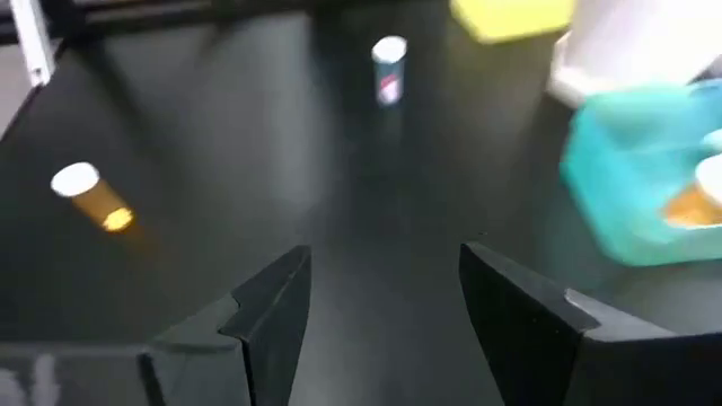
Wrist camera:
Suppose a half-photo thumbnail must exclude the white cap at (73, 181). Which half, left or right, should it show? Right.
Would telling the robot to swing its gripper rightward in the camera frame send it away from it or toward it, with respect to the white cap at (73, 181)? Away from it.
